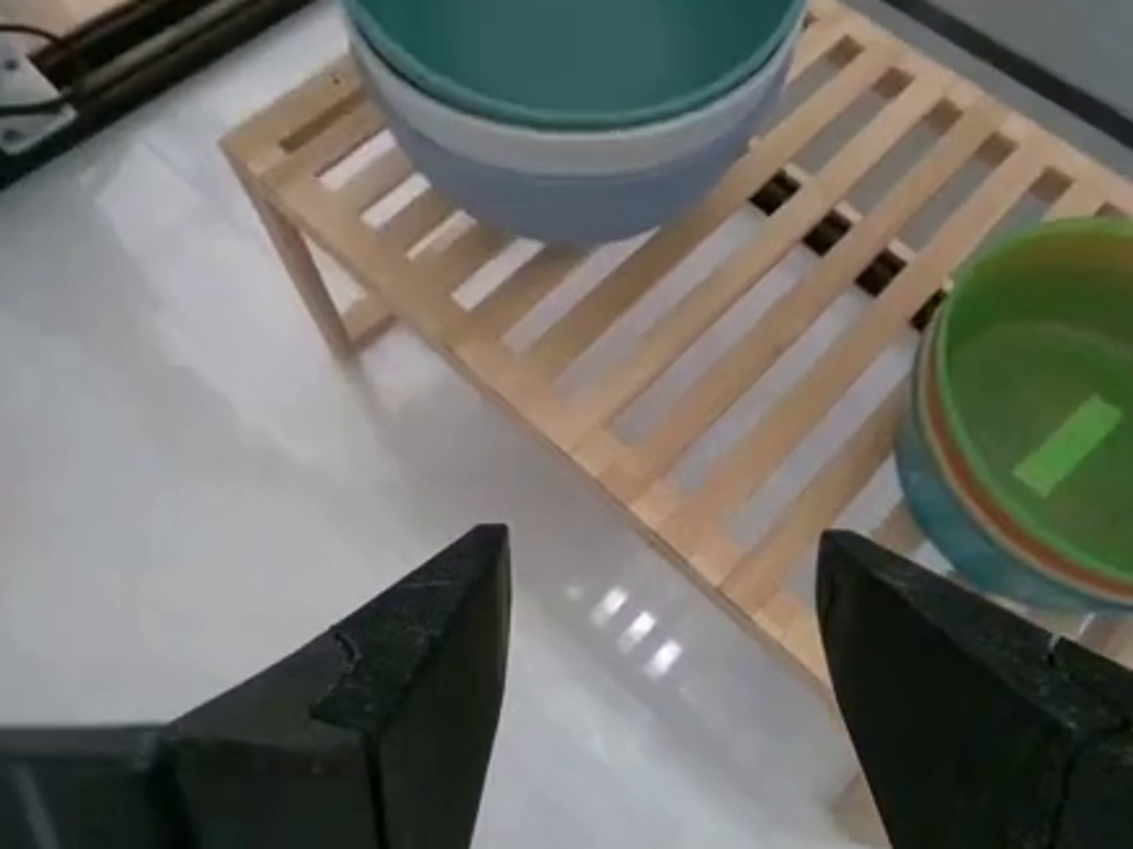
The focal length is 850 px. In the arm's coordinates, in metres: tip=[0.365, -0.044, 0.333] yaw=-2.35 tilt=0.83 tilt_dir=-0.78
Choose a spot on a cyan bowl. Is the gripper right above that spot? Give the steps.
Cyan bowl: pixel (996, 550)
Going straight down, the gripper lands at: (604, 770)
Gap right in the image ~ 0.108 m
Gap up in the image ~ 0.042 m
Image right, in the arm's axes = (cos(yaw), sin(yaw)) = (cos(-2.35), sin(-2.35)) = (-0.703, -0.711)
Image up, in the arm's axes = (-sin(yaw), cos(yaw)) = (0.711, -0.703)
Move = gap right * image right + gap up * image up = 0.108 * (-0.703, -0.711) + 0.042 * (0.711, -0.703) = (-0.046, -0.106) m
New position = tip + move = (0.365, -0.044) + (-0.046, -0.106) = (0.319, -0.150) m
Length of the move = sqrt((-0.046)**2 + (-0.106)**2) = 0.116 m
Lined up (within 0.02 m)? 0.116 >= 0.02, so no
